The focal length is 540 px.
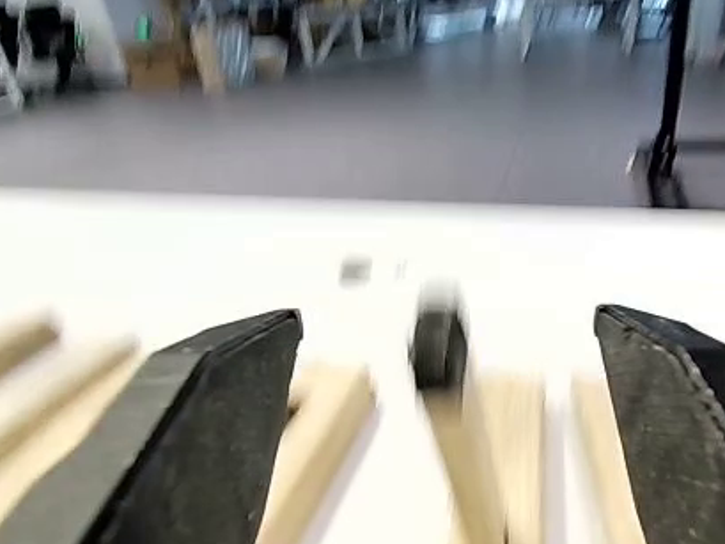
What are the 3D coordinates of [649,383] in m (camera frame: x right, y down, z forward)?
(0.041, 0.016, 0.072)

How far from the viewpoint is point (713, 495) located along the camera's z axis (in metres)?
0.055

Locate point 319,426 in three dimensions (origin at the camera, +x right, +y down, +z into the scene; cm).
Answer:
(-2.0, 7.4, 25.9)

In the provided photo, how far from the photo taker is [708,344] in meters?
0.066

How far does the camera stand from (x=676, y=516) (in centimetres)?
6.4

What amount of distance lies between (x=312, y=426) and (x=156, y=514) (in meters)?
0.204

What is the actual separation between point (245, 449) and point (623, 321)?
63 millimetres

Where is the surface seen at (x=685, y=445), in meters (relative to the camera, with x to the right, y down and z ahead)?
(0.040, 0.021, 0.062)

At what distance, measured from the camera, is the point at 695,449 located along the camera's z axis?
2.33 inches

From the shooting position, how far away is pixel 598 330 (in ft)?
0.315

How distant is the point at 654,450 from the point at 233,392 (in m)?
0.060

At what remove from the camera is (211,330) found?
8.4 centimetres

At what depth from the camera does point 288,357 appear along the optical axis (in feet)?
0.319

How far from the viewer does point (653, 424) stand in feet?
0.232

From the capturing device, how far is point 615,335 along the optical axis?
0.281 ft
